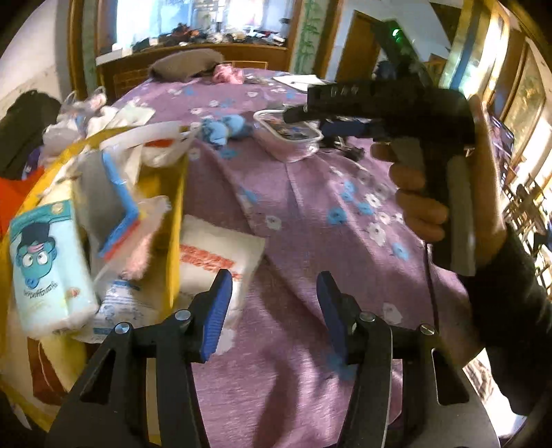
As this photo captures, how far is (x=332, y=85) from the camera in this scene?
4.90 inches

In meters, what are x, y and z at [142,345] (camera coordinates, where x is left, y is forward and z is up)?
(0.051, 0.062, -0.047)

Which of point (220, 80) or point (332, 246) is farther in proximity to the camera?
point (220, 80)

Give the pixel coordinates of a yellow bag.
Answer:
(173, 221)

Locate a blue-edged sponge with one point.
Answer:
[117,193]

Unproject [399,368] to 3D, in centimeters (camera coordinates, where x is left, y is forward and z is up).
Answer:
(-9.1, 10.7, -10.3)

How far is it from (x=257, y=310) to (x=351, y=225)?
128mm

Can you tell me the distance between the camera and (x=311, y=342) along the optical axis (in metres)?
0.126

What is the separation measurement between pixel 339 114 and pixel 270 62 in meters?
1.212

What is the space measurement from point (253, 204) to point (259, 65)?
1199 millimetres

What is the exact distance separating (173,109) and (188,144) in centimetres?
24.0

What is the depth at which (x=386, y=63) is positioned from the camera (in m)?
2.021

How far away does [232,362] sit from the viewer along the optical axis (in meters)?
0.113

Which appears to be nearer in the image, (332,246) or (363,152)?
(332,246)

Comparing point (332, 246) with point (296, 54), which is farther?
point (296, 54)

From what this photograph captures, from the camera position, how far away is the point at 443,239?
4.77 inches

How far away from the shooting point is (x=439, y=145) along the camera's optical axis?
4.23 inches

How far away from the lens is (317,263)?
6.76 inches

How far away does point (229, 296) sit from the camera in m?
0.113
